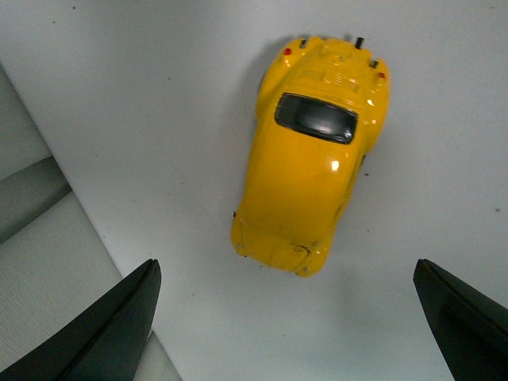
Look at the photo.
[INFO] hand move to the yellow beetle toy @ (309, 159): 9 millimetres right, 28 millimetres up and 18 millimetres forward
